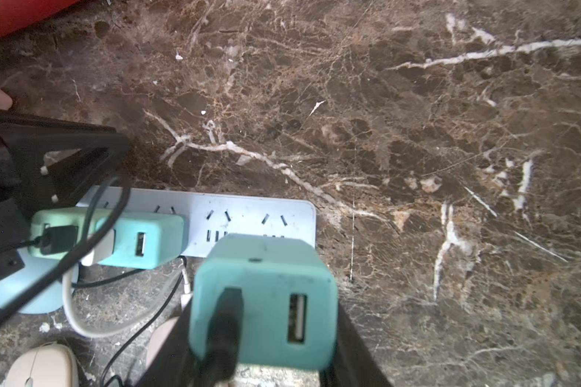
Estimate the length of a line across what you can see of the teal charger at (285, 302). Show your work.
Real size ≈ 4.0 cm
Opposite edges: (193, 294), (337, 307)
Size in the image = √((337 − 193)² + (307 − 294)²) = 145 px
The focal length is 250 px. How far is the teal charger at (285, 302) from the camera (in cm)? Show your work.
Depth = focal length × real size / size in the image = 250 × 4.0 / 145 = 6.9 cm
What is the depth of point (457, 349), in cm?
18.8
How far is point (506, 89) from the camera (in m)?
0.208
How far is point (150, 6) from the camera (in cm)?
24.4
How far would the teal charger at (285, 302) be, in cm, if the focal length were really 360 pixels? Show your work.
Depth = focal length × real size / size in the image = 360 × 4.0 / 145 = 9.9 cm
